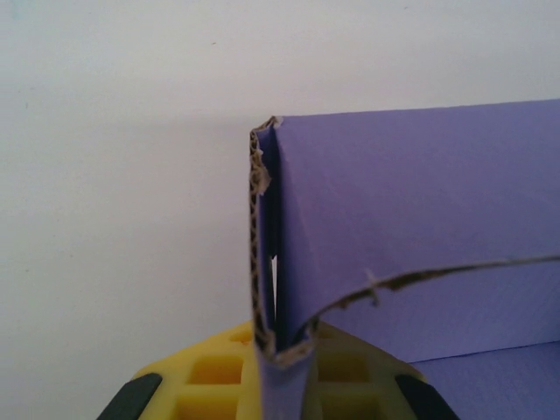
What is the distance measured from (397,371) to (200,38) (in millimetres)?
270

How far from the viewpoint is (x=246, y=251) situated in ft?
0.630

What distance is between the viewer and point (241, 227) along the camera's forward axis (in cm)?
19.7

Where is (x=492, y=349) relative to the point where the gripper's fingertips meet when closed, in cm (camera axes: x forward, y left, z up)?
(2.8, -7.5, -1.5)

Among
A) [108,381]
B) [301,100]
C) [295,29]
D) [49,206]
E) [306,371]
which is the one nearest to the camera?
[306,371]

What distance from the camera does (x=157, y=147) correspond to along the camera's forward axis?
214mm

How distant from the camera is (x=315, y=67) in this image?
266mm

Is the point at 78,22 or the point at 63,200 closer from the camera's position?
the point at 63,200

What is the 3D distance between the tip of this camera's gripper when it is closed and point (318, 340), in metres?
0.018

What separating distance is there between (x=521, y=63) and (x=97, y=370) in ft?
1.299

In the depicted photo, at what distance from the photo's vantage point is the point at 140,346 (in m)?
0.162

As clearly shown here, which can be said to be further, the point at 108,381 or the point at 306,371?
the point at 108,381

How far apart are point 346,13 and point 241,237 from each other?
235 millimetres

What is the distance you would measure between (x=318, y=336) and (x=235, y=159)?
0.155 meters

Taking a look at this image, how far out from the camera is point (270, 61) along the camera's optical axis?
0.860 ft

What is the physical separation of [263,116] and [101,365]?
173 millimetres

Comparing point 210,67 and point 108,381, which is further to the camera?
point 210,67

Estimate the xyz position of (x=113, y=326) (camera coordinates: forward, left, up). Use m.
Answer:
(0.165, 0.079, -0.056)

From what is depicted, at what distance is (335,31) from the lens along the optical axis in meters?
0.289

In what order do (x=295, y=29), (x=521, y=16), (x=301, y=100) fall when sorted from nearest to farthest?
(x=301, y=100) < (x=295, y=29) < (x=521, y=16)

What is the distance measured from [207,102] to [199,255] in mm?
110

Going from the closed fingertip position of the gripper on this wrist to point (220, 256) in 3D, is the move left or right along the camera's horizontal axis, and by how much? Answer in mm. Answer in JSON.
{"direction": "left", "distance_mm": 32}

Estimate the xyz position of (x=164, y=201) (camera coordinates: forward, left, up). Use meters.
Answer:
(0.198, 0.065, 0.005)

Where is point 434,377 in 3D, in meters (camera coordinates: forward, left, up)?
(0.116, -0.054, -0.057)

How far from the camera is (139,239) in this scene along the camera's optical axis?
0.610ft

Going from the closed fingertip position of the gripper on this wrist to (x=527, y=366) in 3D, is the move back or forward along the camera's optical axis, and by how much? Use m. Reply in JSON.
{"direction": "forward", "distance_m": 0.028}

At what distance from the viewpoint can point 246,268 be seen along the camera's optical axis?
0.614 feet
